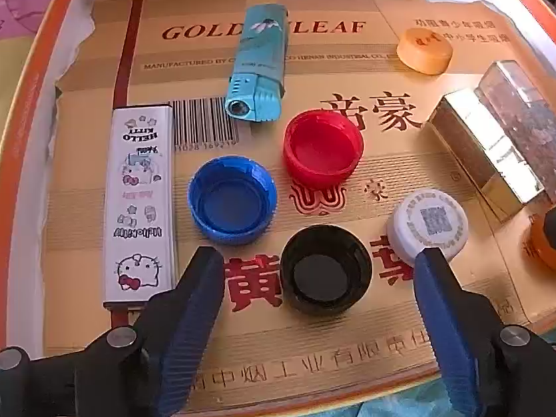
Within the frame, could more equal-width items be lined up side by side to the right of the shallow orange-rimmed box seen at (17, 119) than to its left? Format: JSON
Answer: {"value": "yes"}
If the image were mirrored left-to-right, which side would the blue cap seen at (232, 200) be on relative to the black cap seen at (327, 269), right or left? Format: JSON
Answer: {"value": "right"}
